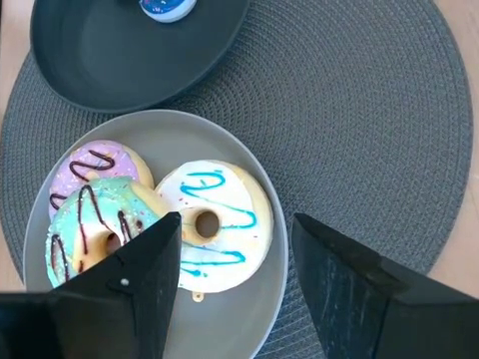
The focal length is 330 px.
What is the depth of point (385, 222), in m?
0.198
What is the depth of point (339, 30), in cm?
22.8
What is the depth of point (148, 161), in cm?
25.0
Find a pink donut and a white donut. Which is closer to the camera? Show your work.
Pink donut: at (102, 160), depth ≈ 22.5 cm
White donut: at (208, 187), depth ≈ 19.9 cm
Compare the depths: 19.9 < 22.5
Answer: white donut
